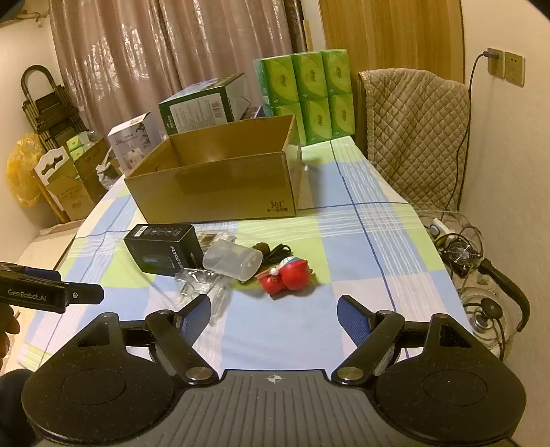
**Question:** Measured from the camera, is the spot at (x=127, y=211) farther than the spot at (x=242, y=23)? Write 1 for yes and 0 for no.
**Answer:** 0

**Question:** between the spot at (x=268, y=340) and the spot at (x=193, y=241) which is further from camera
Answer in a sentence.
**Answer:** The spot at (x=193, y=241) is further.

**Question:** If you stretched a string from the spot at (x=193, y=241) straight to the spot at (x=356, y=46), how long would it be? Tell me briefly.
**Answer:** About 72.7 cm.

